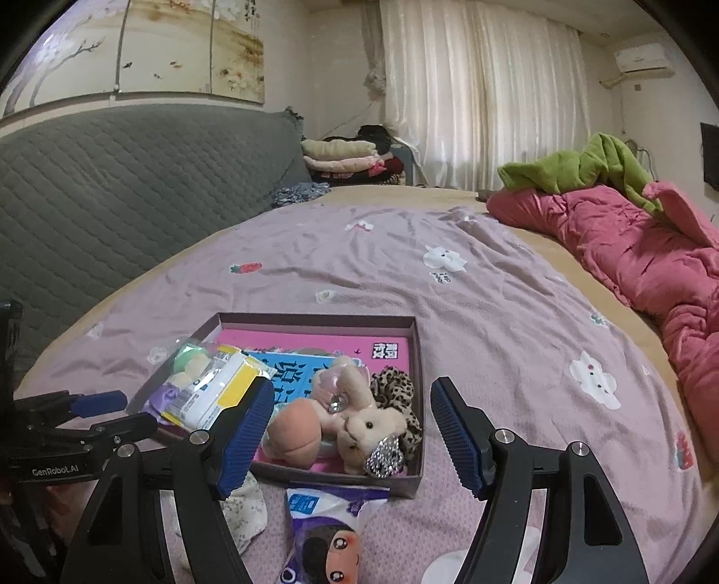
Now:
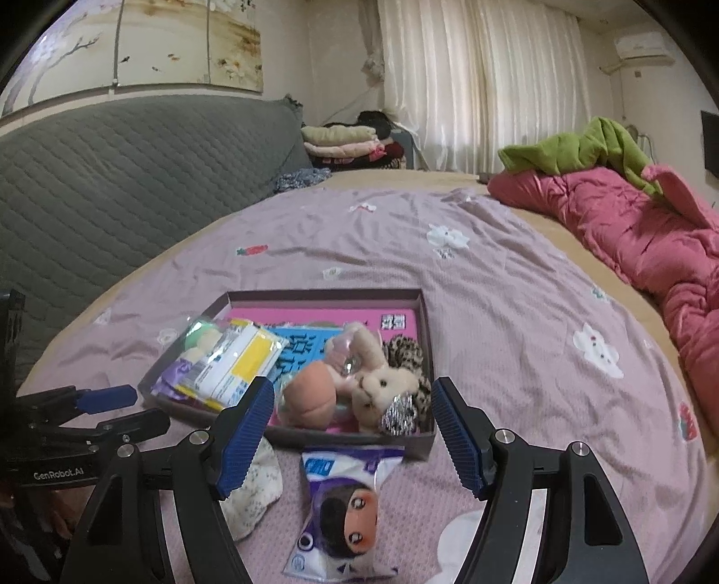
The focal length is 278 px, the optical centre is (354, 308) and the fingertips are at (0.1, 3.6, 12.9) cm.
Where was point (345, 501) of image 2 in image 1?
[328, 541]
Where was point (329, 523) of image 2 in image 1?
[311, 561]
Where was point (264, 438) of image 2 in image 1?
[250, 470]
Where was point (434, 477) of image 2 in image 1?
[420, 516]
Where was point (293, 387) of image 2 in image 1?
[277, 426]
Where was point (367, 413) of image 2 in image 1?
[352, 454]
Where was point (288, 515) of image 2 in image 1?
[272, 547]
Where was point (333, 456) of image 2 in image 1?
[317, 493]
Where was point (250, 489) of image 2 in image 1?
[234, 522]
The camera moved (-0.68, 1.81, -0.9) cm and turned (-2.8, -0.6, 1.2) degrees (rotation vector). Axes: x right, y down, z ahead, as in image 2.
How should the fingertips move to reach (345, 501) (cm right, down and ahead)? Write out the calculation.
In image 1: (328, 541)
Lens distortion: too large to triangulate
Depth ≈ 14.3 cm
Right of the camera ≈ -0.5 cm
Down from the camera ≈ 12.1 cm
Offset = (right, down, depth) - fingertips = (-0.5, 12.1, 14.3) - (0.1, 3.6, 12.9) = (-0.6, 8.5, 1.4) cm
Between the fingers? no
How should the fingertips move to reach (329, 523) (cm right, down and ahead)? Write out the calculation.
In image 1: (311, 561)
Lens distortion: too large to triangulate
Depth ≈ 13.4 cm
Right of the camera ≈ -1.6 cm
Down from the camera ≈ 13.3 cm
Offset = (right, down, depth) - fingertips = (-1.6, 13.3, 13.4) - (0.1, 3.6, 12.9) = (-1.7, 9.7, 0.5) cm
Between the fingers? no
